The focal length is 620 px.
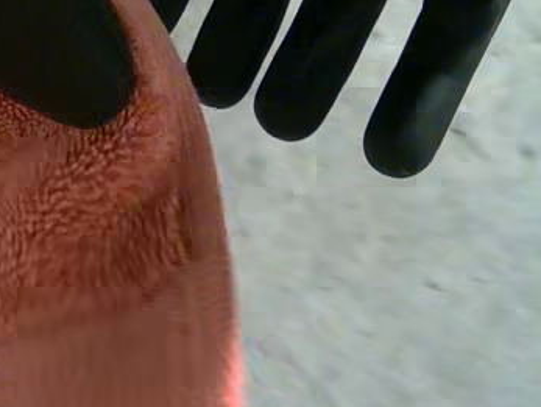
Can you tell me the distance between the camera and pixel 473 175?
1.965 feet

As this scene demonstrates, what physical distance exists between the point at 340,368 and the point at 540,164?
0.266 metres

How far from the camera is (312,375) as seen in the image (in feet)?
1.959

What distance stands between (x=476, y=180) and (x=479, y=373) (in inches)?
6.92

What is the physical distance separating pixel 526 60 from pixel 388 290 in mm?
257

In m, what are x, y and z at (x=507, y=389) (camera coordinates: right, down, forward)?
(0.210, 0.165, 0.583)

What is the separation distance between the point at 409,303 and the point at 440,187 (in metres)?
0.112

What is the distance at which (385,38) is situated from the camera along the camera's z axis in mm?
616

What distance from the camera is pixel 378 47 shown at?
24.25 inches

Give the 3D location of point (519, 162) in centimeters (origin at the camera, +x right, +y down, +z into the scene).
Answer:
(23.2, -3.9, 59.6)

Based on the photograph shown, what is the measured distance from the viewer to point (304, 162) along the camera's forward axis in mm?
613

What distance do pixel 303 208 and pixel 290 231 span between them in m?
0.026

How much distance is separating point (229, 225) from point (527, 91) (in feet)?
1.025

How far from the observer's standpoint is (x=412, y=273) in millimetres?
597

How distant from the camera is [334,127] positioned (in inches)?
24.16

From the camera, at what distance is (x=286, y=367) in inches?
23.61

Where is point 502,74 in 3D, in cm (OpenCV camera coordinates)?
(22.2, -12.5, 60.4)

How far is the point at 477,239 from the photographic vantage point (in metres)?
0.594
